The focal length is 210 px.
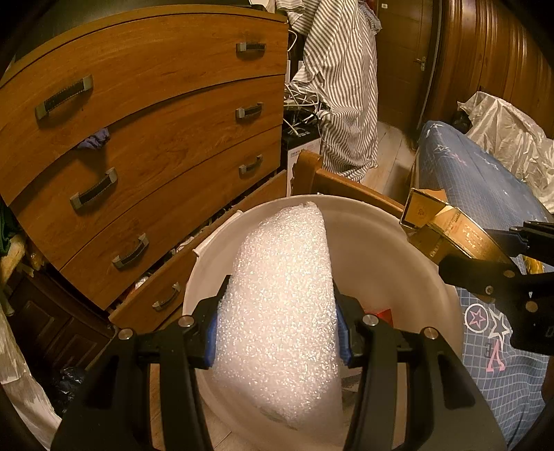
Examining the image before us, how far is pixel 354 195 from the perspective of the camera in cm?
27.8

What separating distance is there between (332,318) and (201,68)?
1.581ft

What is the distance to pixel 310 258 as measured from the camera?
4.03 inches

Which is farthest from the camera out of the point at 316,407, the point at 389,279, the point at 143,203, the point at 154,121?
the point at 143,203

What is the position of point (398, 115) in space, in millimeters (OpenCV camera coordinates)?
(1385, -1343, 1934)

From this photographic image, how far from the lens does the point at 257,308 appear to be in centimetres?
8.4

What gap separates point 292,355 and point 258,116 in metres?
0.628

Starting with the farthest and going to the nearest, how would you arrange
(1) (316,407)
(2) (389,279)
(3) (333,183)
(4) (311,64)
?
1. (4) (311,64)
2. (3) (333,183)
3. (2) (389,279)
4. (1) (316,407)

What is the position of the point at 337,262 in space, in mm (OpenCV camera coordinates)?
(78, 43, 275)

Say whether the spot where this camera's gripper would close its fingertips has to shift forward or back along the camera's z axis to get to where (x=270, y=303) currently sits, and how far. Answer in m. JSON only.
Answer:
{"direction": "back", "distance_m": 0.045}

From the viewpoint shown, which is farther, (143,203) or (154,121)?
(143,203)

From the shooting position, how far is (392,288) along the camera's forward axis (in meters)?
0.227

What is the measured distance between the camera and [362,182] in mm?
1203

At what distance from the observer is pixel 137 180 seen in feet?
1.156

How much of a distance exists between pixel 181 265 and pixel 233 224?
44.6 cm

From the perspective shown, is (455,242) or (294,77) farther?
(294,77)

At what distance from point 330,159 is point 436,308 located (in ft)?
3.124

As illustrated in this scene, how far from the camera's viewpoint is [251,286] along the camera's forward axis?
9.1 cm

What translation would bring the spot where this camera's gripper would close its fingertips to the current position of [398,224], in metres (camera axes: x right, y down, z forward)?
(0.129, -0.040, 0.075)

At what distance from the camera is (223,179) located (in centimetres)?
58.4

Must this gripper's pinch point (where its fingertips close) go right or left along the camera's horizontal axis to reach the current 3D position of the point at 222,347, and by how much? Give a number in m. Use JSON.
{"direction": "left", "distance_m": 0.023}

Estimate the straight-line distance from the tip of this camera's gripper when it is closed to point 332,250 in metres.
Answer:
0.153

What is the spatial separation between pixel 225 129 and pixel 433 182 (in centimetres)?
56.2

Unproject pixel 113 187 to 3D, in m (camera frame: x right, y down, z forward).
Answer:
(-0.317, -0.081, 0.307)

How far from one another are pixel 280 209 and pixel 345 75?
1.086 metres

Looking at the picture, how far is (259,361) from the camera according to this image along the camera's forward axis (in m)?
0.070

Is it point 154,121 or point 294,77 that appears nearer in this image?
point 154,121
